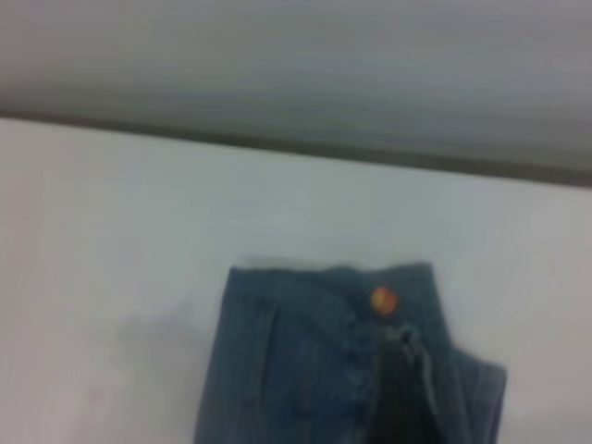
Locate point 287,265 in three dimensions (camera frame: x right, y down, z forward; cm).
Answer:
(-0.5, 4.4, 64.9)

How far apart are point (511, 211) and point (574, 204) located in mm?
61

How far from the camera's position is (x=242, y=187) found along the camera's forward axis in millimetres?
704

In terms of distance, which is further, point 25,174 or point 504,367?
point 25,174

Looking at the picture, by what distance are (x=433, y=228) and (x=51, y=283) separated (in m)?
0.479

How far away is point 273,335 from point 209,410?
0.310 ft

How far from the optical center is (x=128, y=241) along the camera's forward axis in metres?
0.718

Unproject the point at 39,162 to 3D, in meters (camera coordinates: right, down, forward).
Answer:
(-0.358, -0.092, 0.807)

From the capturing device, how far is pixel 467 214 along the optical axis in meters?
0.616

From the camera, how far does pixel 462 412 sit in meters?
0.521

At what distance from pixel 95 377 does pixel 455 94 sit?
52.2cm

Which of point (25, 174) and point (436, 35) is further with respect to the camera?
point (25, 174)

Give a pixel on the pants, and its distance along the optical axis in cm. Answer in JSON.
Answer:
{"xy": [288, 370], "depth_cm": 55.0}

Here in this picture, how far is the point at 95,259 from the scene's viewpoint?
720 millimetres

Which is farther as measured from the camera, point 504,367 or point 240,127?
point 240,127

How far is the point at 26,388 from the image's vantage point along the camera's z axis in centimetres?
67.7

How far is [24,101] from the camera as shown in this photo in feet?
2.974

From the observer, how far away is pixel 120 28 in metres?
0.672
